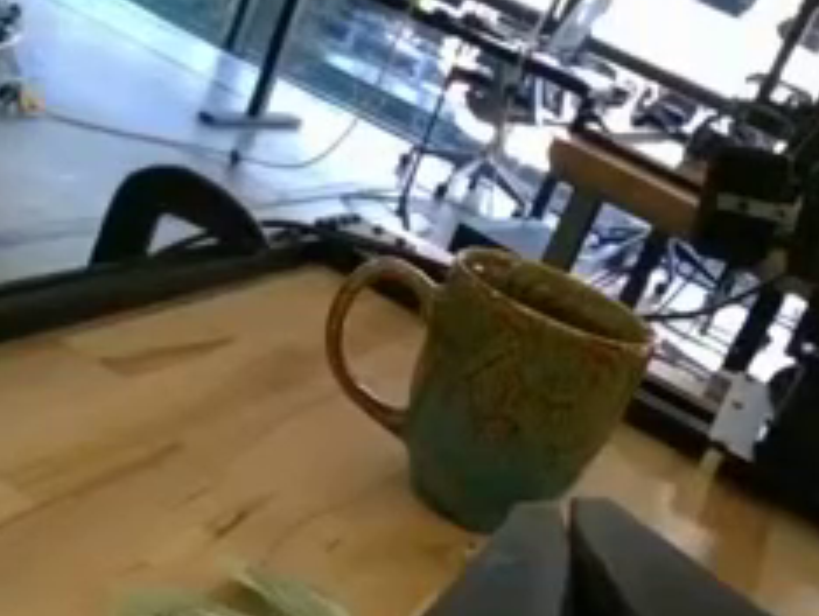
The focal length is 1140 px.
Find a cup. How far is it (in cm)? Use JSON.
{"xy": [540, 348], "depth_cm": 49.8}
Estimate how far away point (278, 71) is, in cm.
464.8
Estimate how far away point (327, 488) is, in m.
0.517
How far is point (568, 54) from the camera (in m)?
4.381
